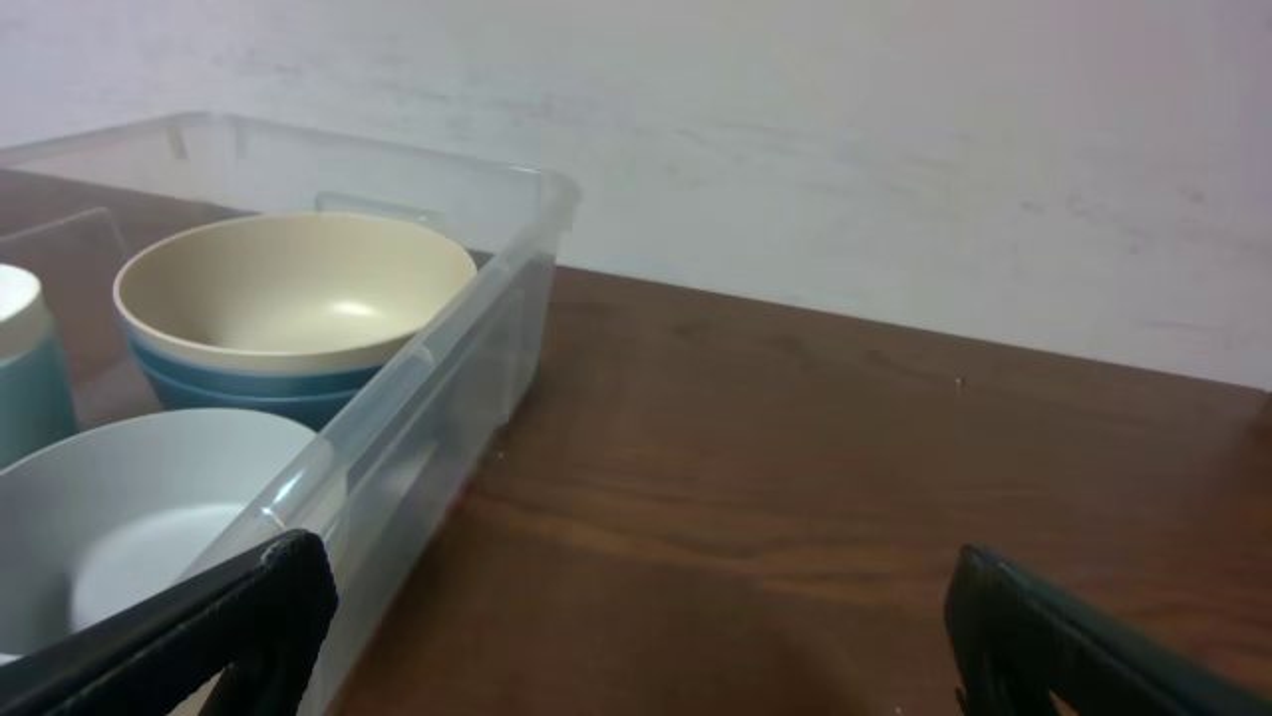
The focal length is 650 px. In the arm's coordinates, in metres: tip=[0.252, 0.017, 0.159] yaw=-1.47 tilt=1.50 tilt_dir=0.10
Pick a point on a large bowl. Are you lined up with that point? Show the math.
Large bowl: at (299, 291)
Going straight down, the gripper lands: below the picture
Gap right in the picture: about -0.199 m
Gap up in the picture: about 0.296 m
Picture right, in the arm's axes = (cos(yaw), sin(yaw)) = (cos(-1.47), sin(-1.47)) = (0.101, -0.995)
Picture up, in the arm's axes = (-sin(yaw), cos(yaw)) = (0.995, 0.101)
Move = gap right * picture right + gap up * picture up = -0.199 * (0.101, -0.995) + 0.296 * (0.995, 0.101) = (0.274, 0.228) m
New position = tip + move = (0.252, 0.017) + (0.274, 0.228) = (0.526, 0.245) m
Length of the move = sqrt(0.274^2 + 0.228^2) = 0.356 m
Lined up (within 0.02 m)? 0.356 >= 0.02, so no
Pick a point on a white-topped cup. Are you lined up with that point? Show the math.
White-topped cup: at (36, 408)
Going straight down, the gripper lands: below the picture
Gap right in the picture: about -0.234 m
Gap up in the picture: about 0.146 m
Picture right, in the arm's axes = (cos(yaw), sin(yaw)) = (cos(-1.47), sin(-1.47)) = (0.101, -0.995)
Picture up, in the arm's axes = (-sin(yaw), cos(yaw)) = (0.995, 0.101)
Move = gap right * picture right + gap up * picture up = -0.234 * (0.101, -0.995) + 0.146 * (0.995, 0.101) = (0.122, 0.248) m
New position = tip + move = (0.252, 0.017) + (0.122, 0.248) = (0.374, 0.265) m
Length of the move = sqrt(0.122^2 + 0.248^2) = 0.276 m
Lined up (within 0.02 m)? 0.276 >= 0.02, so no
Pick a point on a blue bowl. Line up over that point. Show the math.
Blue bowl: at (195, 376)
Going straight down, the gripper lands: below the picture
Gap right in the picture: about -0.176 m
Gap up in the picture: about 0.160 m
Picture right, in the arm's axes = (cos(yaw), sin(yaw)) = (cos(-1.47), sin(-1.47)) = (0.101, -0.995)
Picture up, in the arm's axes = (-sin(yaw), cos(yaw)) = (0.995, 0.101)
Move = gap right * picture right + gap up * picture up = -0.176 * (0.101, -0.995) + 0.160 * (0.995, 0.101) = (0.141, 0.191) m
New position = tip + move = (0.252, 0.017) + (0.141, 0.191) = (0.393, 0.208) m
Length of the move = sqrt(0.141^2 + 0.191^2) = 0.237 m
Lined up before the move (within 0.02 m)? 0.237 >= 0.02, so no
